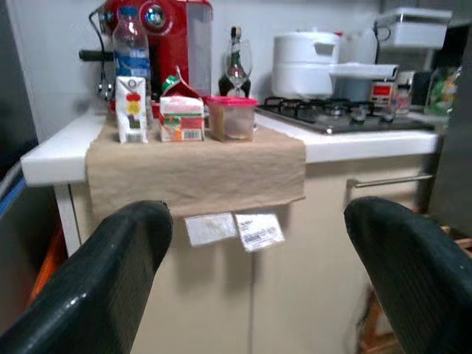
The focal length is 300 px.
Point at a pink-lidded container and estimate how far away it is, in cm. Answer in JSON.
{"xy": [231, 113], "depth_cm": 45.0}
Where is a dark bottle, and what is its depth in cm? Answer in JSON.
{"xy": [226, 88], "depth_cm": 84.7}
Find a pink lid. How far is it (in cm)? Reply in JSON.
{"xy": [210, 99], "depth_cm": 48.6}
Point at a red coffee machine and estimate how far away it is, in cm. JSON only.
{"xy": [178, 25], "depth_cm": 65.8}
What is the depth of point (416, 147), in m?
0.568
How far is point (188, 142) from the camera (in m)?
0.456
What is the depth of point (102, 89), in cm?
70.0
